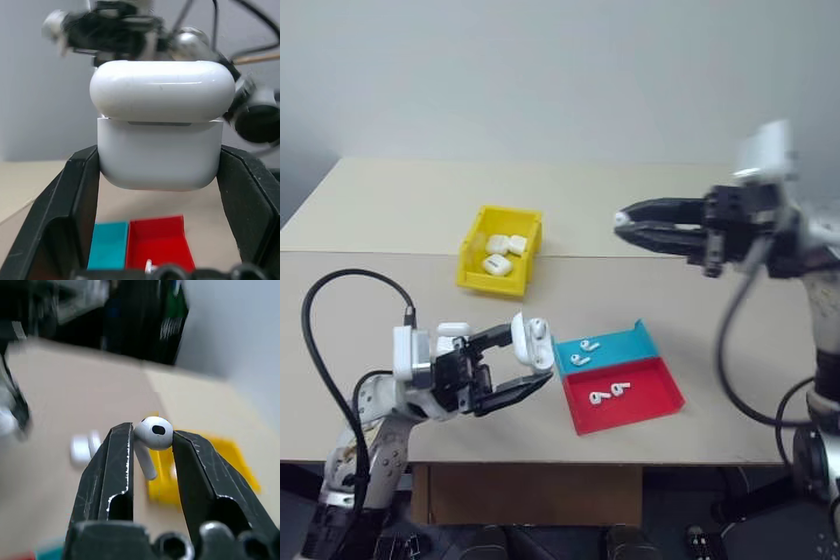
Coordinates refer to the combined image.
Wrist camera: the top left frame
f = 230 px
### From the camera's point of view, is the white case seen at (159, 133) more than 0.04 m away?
Yes.

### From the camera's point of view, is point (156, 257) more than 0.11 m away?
Yes.

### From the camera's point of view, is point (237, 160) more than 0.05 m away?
Yes.

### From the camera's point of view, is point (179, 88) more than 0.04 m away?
Yes.

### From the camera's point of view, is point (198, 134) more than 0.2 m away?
No.

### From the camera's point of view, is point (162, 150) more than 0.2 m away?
No.

